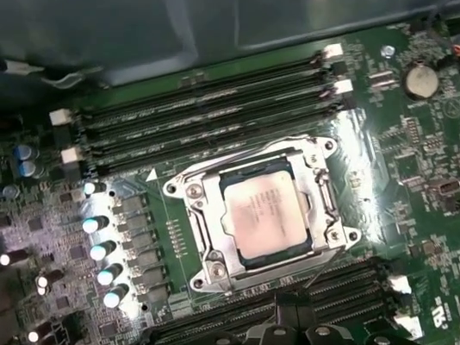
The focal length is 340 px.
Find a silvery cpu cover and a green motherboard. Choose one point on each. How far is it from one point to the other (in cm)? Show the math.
Silvery cpu cover: pixel (315, 189), depth ≈ 19.7 cm
Green motherboard: pixel (413, 211), depth ≈ 21.0 cm
Difference across the image ≈ 6.4 cm
Depth difference = 21.0 - 19.7 = 1.3 cm
Total distance = √(difference across the image² + depth difference²) = √(6.4² + 1.3²) = 6.5 cm
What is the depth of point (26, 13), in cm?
11.5
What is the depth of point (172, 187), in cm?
19.4
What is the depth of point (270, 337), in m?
0.107
